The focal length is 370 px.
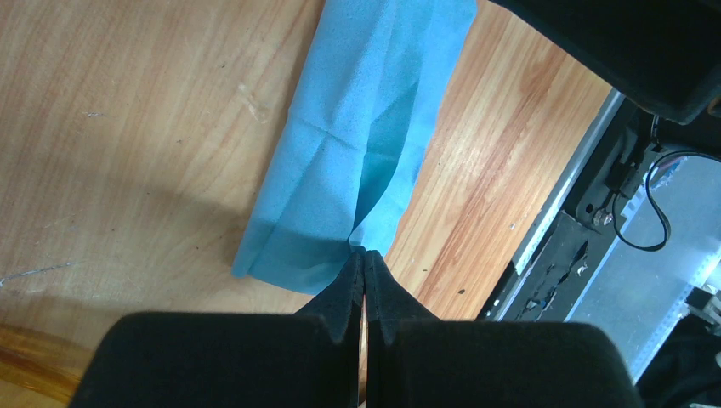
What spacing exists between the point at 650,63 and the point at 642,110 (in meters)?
0.200

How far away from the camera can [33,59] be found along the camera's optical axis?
0.086 metres

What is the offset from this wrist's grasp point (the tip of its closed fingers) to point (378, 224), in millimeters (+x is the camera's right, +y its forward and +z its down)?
(6, 6, -11)

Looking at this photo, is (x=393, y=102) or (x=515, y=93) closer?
(x=393, y=102)

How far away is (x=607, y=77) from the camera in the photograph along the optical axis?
86 mm

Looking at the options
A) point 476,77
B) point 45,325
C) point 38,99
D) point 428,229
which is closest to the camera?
point 38,99

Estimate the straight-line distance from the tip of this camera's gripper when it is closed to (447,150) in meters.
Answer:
0.062

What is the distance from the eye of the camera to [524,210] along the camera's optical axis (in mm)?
224

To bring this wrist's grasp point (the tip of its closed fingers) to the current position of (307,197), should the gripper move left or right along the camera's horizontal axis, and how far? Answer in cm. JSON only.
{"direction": "left", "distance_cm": 2.0}

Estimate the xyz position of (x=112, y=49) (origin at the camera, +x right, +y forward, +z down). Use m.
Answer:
(-0.065, 0.093, -0.040)

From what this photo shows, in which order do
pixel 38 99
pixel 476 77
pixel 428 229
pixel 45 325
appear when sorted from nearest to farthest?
pixel 38 99
pixel 45 325
pixel 476 77
pixel 428 229

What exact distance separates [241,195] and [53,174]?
50mm

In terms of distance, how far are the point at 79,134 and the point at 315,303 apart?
0.253 feet

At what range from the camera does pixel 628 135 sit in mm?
243

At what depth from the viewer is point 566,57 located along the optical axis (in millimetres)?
188

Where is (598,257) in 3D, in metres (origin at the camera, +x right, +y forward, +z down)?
(0.195, 0.306, 0.042)

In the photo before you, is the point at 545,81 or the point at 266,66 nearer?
the point at 266,66

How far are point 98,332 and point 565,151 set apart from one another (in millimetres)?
246

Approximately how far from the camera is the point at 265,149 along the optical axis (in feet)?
0.407

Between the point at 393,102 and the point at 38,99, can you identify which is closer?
the point at 38,99

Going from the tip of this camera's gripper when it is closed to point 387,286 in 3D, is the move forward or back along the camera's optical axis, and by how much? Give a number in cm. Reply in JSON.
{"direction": "back", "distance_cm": 4.9}

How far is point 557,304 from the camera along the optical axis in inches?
11.76

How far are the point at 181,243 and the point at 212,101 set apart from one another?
0.158 ft

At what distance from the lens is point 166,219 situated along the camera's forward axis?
0.381 ft

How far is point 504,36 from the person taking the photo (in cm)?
16.0

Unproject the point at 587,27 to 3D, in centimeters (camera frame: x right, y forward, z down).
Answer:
(5.3, 8.7, -4.3)

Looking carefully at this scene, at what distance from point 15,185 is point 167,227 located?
0.038 meters
